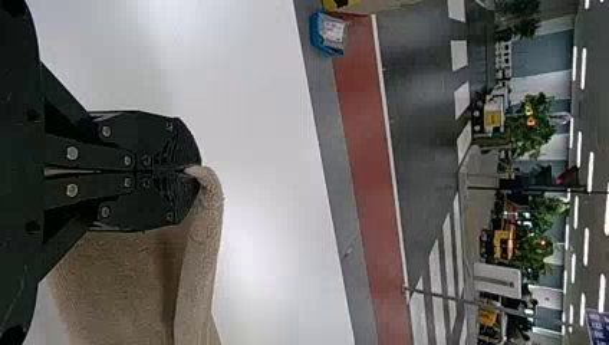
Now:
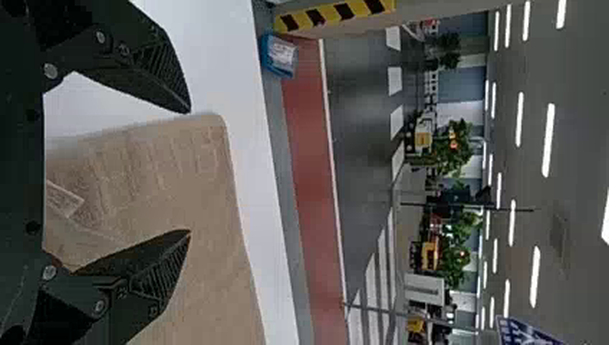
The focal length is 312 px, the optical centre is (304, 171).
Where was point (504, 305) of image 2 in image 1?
[599, 301]
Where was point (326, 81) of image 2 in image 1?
[381, 58]
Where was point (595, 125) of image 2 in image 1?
out of view
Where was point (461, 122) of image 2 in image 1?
[540, 96]
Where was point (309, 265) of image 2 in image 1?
[367, 246]
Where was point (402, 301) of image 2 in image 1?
[472, 292]
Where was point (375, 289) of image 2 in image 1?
[440, 277]
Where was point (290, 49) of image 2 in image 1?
[340, 26]
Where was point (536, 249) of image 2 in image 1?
out of view
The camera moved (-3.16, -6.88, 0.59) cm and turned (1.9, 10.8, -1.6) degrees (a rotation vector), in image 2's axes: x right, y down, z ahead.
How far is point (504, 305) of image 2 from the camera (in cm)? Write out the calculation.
In image 1: (599, 301)
Lens distortion: small
Corrected for the turn = (599, 301) rotated by (-1.9, -10.8, 1.6) degrees = (503, 301)
Disparity in y = 301 - 305 = -4 px, too small to triangulate
Depth ~ 839.5 cm
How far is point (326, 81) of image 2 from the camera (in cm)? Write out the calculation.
In image 1: (381, 58)
Lens distortion: small
Corrected for the turn = (381, 58) rotated by (-1.9, -10.8, 1.6) degrees = (323, 74)
Disparity in y = 74 - 81 = -7 px, too small to triangulate
Depth ~ 308.0 cm
